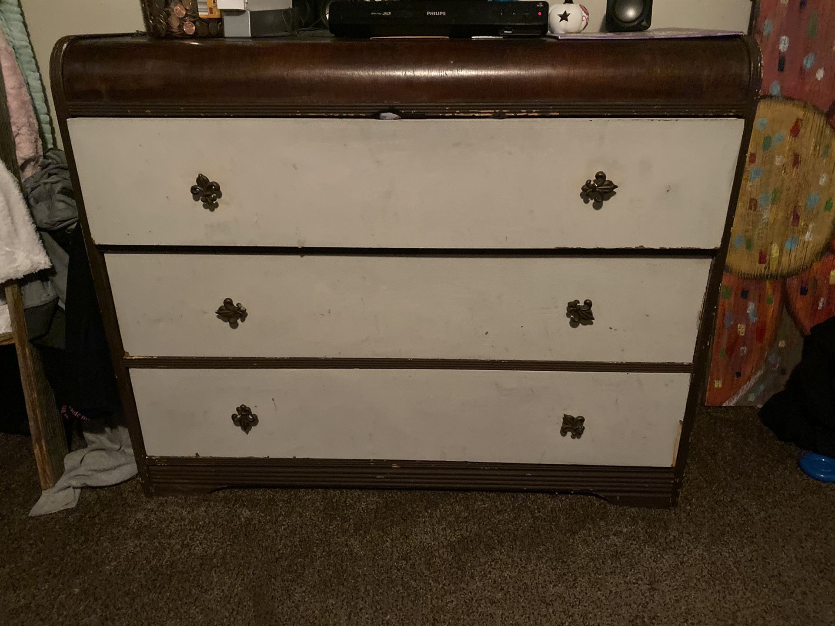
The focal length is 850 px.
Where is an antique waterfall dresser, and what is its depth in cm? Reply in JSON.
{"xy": [407, 255], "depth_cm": 146.2}
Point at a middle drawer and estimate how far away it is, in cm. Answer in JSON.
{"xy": [411, 308], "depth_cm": 150.2}
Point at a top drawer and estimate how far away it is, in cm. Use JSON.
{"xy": [404, 183], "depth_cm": 139.7}
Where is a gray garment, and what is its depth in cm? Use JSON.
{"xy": [47, 219], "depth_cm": 156.3}
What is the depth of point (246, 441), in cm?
163.9
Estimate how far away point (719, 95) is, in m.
1.329
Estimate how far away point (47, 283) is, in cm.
160.1
